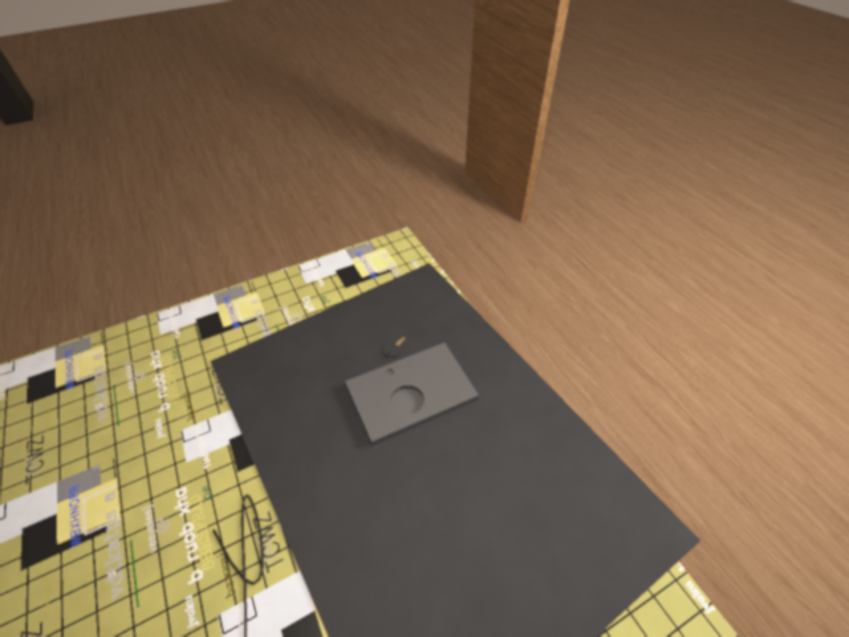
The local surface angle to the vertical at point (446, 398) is 90 degrees.
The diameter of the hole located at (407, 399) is 0.050 meters.
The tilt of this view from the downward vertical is 41 degrees.
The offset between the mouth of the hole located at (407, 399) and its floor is 0.009 meters.
